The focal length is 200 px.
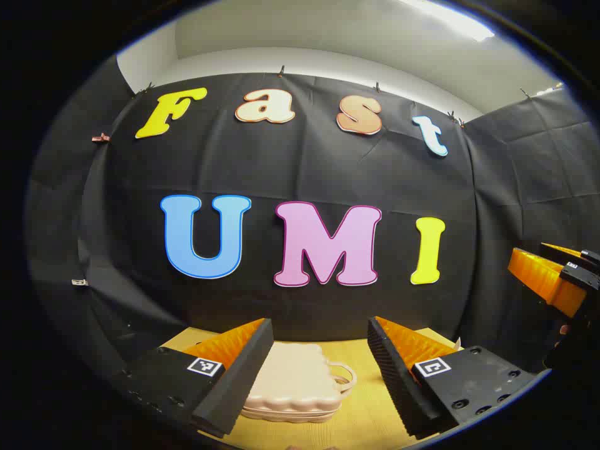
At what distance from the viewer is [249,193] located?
2.124 feet

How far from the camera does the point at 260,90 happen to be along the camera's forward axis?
712 mm

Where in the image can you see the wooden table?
[359,419]

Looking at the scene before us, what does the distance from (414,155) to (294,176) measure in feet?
1.760

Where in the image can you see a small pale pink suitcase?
(292,386)

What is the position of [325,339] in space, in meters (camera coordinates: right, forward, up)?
(0.088, 0.669, -0.514)

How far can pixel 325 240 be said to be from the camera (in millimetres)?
643

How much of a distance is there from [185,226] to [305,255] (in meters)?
0.427

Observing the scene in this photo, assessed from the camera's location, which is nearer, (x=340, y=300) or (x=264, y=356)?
(x=264, y=356)

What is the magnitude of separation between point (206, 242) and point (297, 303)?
1.275 ft

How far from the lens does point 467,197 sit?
70.3 cm

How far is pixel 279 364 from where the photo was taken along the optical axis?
38.3 cm

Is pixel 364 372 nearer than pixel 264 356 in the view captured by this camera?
No

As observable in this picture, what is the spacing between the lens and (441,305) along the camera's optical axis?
0.655 meters

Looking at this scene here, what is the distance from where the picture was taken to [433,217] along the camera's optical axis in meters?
0.674

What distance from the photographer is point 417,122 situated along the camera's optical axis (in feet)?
2.511

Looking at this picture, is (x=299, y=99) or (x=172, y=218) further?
(x=299, y=99)

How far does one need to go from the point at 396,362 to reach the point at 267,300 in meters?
0.638

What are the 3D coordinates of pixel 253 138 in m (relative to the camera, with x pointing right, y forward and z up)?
(-0.182, 0.673, 0.367)
